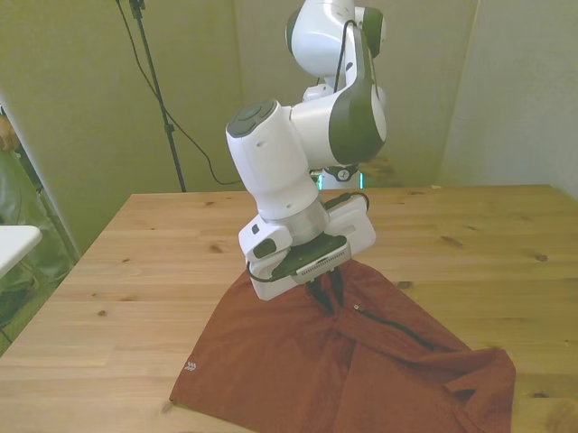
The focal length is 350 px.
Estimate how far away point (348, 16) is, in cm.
60.8
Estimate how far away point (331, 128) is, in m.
0.45
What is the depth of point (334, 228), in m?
0.51
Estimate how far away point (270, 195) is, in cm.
43.7
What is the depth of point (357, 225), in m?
0.52
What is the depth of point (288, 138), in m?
0.42
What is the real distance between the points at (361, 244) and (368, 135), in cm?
17.1
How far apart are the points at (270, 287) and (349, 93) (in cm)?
29.2
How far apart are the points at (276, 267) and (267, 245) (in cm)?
5.5
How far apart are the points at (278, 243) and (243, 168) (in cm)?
11.3
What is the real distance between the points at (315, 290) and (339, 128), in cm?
25.6
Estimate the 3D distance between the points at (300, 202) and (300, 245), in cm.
7.3
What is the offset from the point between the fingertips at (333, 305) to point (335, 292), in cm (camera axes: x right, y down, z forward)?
0.0, -2.7, -2.6
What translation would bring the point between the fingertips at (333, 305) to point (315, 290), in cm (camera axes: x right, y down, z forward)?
-3.4, -3.4, -4.0
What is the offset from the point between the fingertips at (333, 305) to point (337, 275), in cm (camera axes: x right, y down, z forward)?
0.1, -5.7, -4.0
